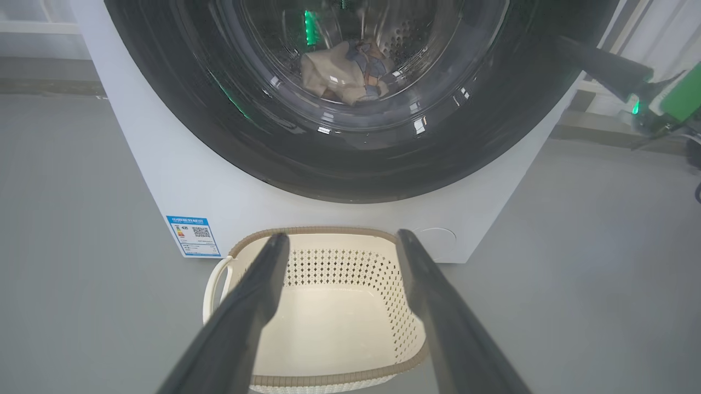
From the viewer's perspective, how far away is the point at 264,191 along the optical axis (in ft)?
1.283

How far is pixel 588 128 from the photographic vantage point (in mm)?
1175

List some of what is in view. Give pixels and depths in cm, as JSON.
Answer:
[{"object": "blue label", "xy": [195, 235], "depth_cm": 44.7}, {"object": "clothes", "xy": [342, 76], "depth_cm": 37.7}, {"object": "round service cap", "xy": [436, 241], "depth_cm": 48.4}, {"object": "washing machine", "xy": [180, 186], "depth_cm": 38.0}]

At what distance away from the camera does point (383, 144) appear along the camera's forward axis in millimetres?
326

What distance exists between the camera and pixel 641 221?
737mm

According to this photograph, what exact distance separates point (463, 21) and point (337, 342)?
472 mm

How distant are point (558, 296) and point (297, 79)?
2.063 feet

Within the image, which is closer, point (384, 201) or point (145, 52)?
point (145, 52)

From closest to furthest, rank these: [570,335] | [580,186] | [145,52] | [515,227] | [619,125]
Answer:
[145,52] < [570,335] < [515,227] < [580,186] < [619,125]

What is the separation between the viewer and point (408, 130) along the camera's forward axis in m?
0.330

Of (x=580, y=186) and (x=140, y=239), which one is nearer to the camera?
(x=140, y=239)

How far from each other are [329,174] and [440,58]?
0.648ft

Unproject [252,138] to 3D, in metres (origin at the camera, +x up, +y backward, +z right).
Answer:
(0.060, -0.304, -0.111)

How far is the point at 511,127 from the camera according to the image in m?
0.291

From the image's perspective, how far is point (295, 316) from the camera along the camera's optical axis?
445 millimetres

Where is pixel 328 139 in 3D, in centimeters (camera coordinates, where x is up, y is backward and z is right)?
(6.3, -32.5, -2.6)

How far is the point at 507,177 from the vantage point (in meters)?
0.396

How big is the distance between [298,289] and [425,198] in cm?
27.7
